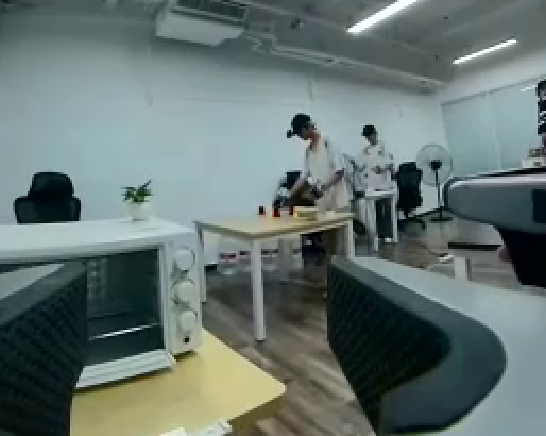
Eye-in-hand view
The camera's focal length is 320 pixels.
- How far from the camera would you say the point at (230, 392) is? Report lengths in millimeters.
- Roughly 555 millimeters.
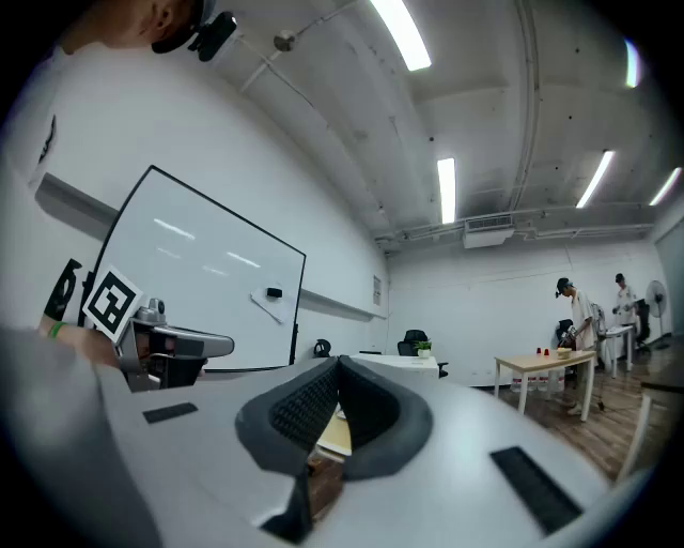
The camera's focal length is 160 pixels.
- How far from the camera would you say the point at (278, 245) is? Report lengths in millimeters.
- Roughly 1074 millimeters.
